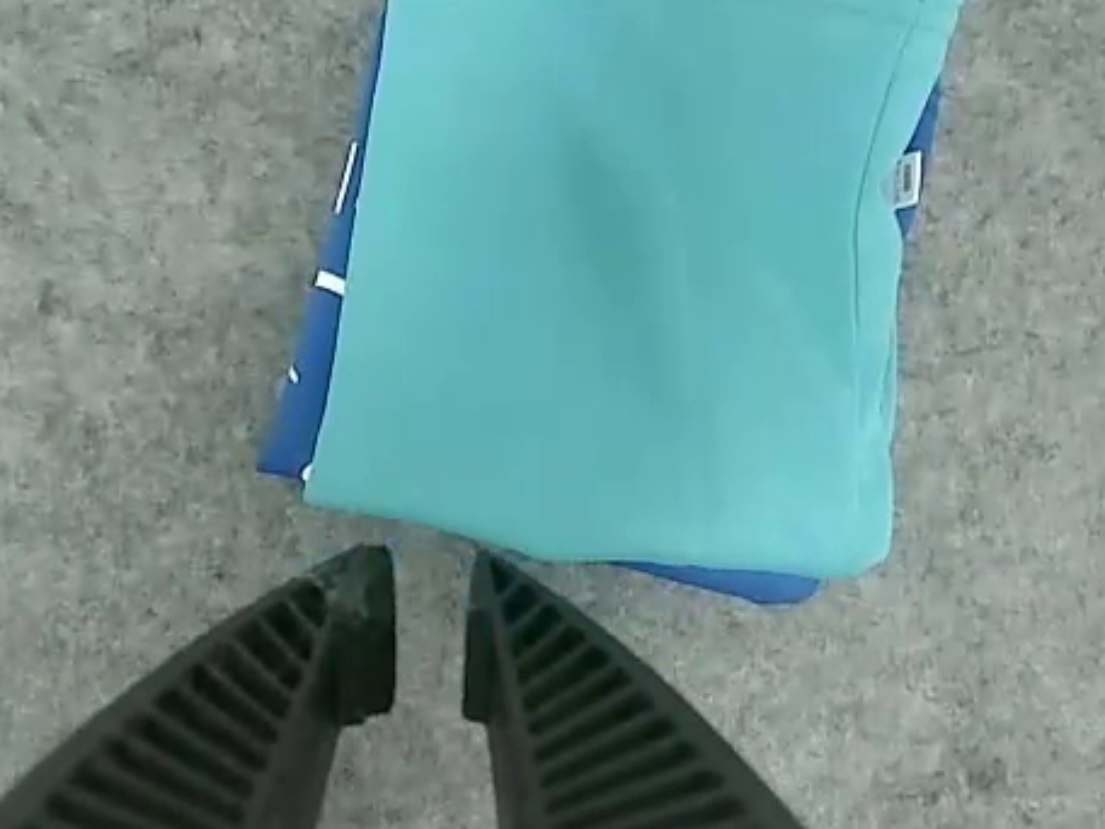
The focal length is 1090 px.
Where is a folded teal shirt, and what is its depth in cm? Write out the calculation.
Position in the image: (636, 209)
Endpoints: (347, 153), (898, 296)
Size in the image = √((898 - 347)² + (296 - 153)²) = 569 px
Actual size ≈ 14.3 cm
Depth = focal length · actual size / size in the image = 1090 · 14.3 / 569 = 27.4 cm
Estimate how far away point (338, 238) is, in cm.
28.0
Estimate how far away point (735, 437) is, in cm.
26.6
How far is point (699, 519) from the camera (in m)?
0.27
